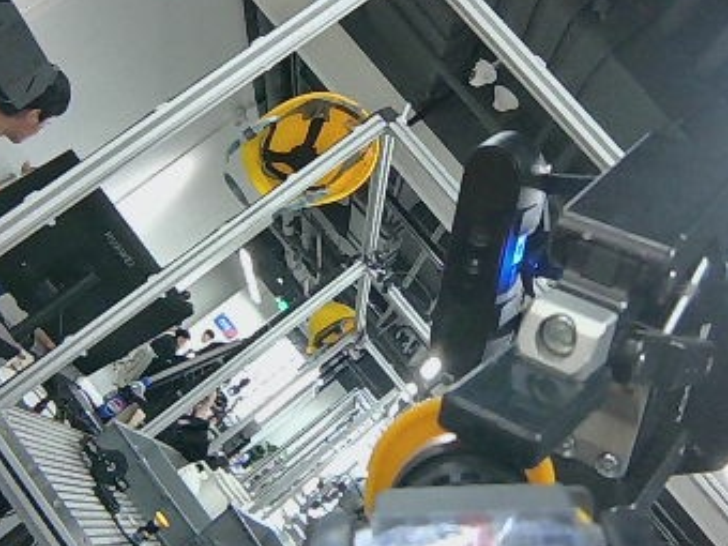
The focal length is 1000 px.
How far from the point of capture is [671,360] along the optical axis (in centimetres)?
24.2

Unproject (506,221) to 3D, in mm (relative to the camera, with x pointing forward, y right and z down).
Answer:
(329, 47, -17)

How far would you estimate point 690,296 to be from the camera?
0.818 feet

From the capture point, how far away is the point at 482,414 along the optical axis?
0.197 metres

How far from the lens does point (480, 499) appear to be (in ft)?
0.525

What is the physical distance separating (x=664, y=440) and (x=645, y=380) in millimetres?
59

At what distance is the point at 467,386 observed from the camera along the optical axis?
204mm

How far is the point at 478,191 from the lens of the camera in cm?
33.5

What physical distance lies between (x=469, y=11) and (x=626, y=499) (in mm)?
1199

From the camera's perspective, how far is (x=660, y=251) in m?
0.222

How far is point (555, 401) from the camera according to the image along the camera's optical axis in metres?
0.203

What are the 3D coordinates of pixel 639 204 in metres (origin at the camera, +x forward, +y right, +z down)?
(0.245, 0.068, -0.017)

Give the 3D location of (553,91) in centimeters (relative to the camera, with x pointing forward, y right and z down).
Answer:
(137.9, 26.5, -25.5)

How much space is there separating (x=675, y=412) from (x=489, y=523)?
152 mm

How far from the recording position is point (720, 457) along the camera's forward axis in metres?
0.285
